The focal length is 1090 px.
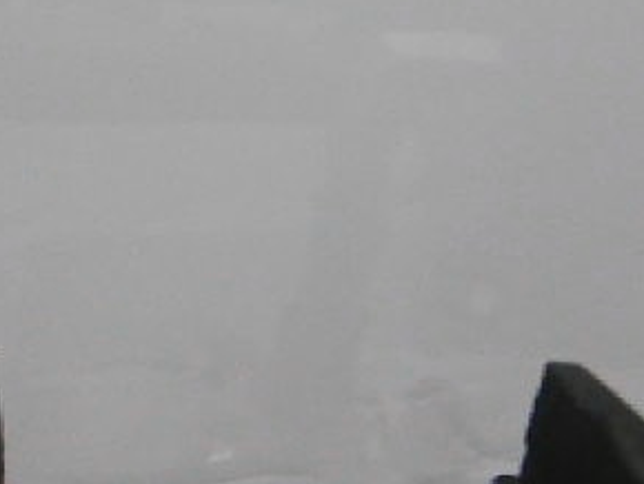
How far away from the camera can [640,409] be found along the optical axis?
11.00 inches

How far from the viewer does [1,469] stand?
0.362ft

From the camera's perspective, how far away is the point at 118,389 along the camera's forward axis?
22.6 centimetres

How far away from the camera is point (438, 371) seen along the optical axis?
25.4 cm

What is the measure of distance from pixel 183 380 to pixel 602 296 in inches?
3.96

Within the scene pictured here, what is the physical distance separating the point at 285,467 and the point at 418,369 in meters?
0.04

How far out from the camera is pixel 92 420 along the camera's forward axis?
22.3 cm

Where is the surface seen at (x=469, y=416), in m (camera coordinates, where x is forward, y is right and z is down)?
(0.250, 0.032, 0.038)

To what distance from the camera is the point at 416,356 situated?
25.3 centimetres

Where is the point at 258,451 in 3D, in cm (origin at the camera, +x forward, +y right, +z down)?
(22.8, -1.3, 4.2)

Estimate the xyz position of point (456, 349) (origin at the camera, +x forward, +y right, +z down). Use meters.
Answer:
(0.255, 0.030, 0.024)

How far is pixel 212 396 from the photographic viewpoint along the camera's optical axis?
0.23 meters

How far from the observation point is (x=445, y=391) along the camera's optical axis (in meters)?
0.25

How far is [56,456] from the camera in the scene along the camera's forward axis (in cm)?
21.9
